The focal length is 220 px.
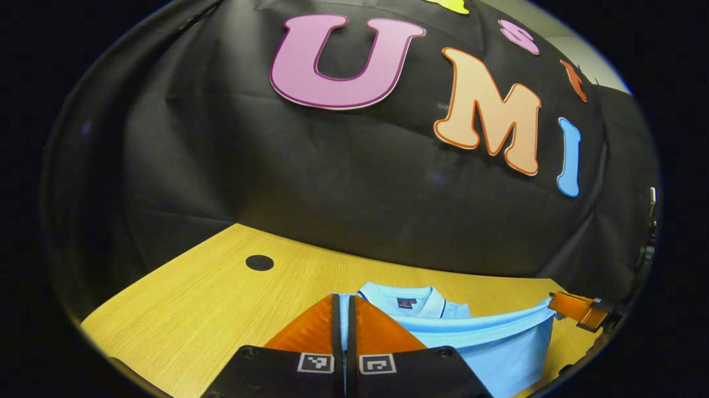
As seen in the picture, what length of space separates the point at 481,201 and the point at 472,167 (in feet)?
0.289

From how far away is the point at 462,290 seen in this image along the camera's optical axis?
0.376 meters

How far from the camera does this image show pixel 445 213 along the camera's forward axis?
420 millimetres

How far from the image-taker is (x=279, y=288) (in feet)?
0.943

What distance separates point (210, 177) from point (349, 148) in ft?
1.069

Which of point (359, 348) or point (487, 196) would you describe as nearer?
point (359, 348)

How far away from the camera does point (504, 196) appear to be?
0.406 metres

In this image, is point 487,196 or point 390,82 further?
point 487,196

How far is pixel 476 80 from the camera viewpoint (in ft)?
1.143

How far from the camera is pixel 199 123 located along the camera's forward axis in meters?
0.363

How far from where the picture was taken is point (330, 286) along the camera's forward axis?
32.9 cm

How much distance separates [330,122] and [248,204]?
26.8cm

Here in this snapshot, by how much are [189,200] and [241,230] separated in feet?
0.528

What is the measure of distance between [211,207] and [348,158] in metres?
0.346

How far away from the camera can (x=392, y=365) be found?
5.7 cm

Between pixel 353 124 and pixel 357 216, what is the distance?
20.8 centimetres

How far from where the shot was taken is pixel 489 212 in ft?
1.365

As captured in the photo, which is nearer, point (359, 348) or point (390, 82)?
point (359, 348)

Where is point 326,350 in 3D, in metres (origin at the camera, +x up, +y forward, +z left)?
(-0.080, 0.074, 0.013)

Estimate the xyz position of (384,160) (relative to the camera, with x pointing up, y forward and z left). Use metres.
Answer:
(0.084, 0.398, -0.057)

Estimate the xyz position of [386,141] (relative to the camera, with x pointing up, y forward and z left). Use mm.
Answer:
(125, 389, -62)
